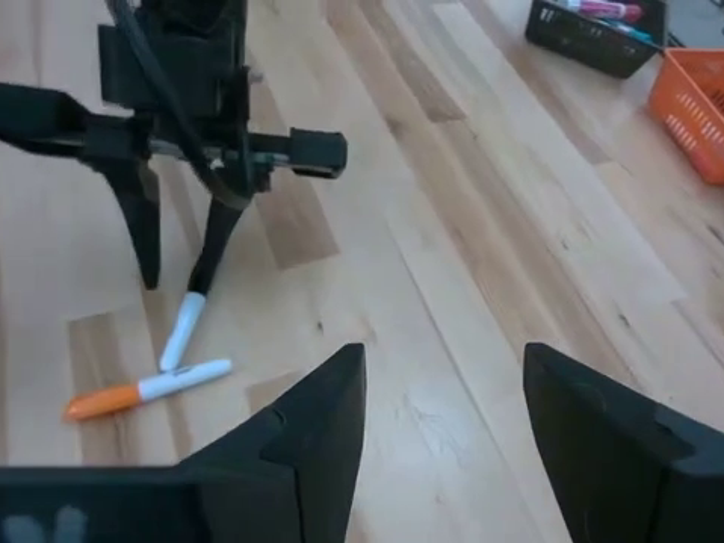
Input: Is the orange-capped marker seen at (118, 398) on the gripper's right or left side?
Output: My answer: left.
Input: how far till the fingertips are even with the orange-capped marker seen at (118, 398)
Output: About 129mm along the axis.
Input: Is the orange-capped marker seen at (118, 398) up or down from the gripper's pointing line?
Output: Shift down.
